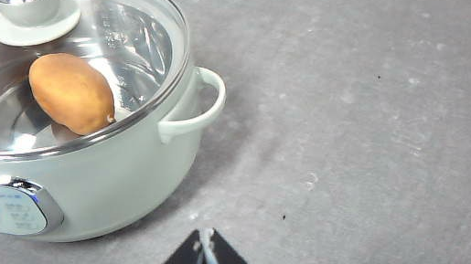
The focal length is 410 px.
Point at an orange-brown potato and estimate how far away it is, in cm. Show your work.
Location: (71, 93)
Edge pixels: (49, 115), (95, 69)
Span in the image = sqrt((95 - 49)^2 + (115 - 69)^2) = 65 px
True span: about 6.0 cm
Distance = focal length * true span / span in the image = 410 * 6.0 / 65 = 37.8 cm
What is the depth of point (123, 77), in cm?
44.8
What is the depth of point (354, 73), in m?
0.515
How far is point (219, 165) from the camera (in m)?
0.435
